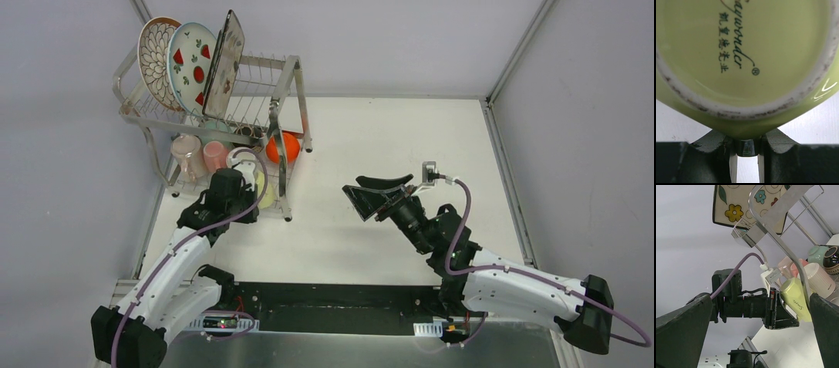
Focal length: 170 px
- How far to the left or right of where the gripper is pointing is the white mug at column 820, row 280?
- 176 millimeters right
- Along the viewing direction, how far away is the white mug at column 820, row 280?
- 489 millimeters
